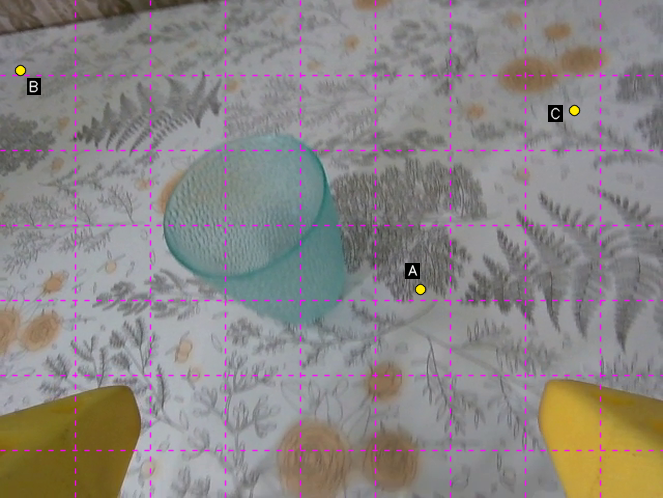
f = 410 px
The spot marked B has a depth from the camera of 0.477 metres.
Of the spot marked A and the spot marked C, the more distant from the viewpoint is the spot marked C.
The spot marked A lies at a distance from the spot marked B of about 0.541 metres.
